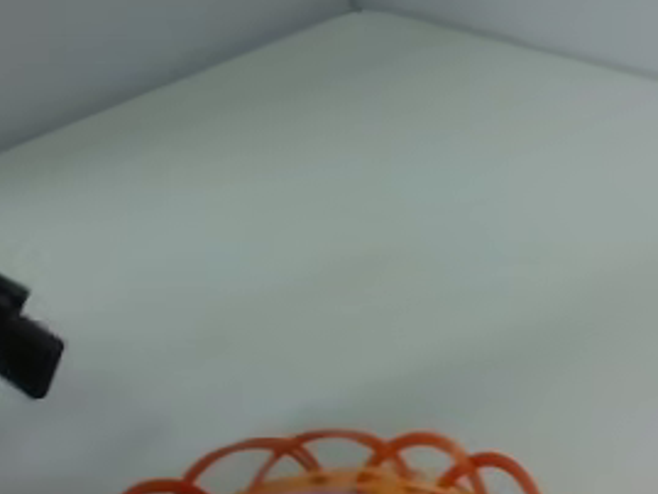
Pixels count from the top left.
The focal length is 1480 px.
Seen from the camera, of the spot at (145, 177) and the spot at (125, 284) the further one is the spot at (145, 177).
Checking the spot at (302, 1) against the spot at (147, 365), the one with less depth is the spot at (147, 365).
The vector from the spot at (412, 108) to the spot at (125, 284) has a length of 18.6 cm.
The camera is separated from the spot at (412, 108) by 73.2 cm.
